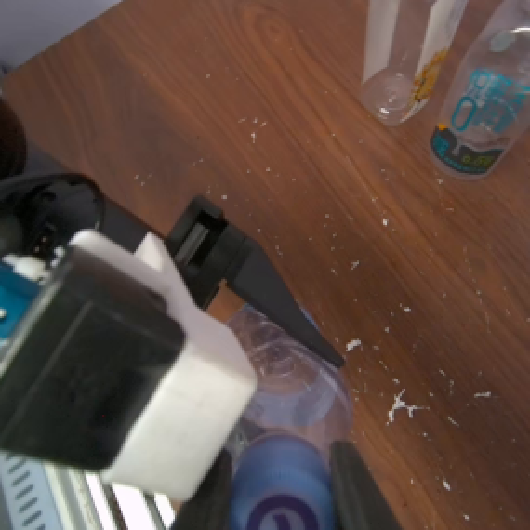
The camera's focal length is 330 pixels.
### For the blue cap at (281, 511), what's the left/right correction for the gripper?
right by 0.3 cm

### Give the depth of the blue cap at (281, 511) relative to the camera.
7.2 cm

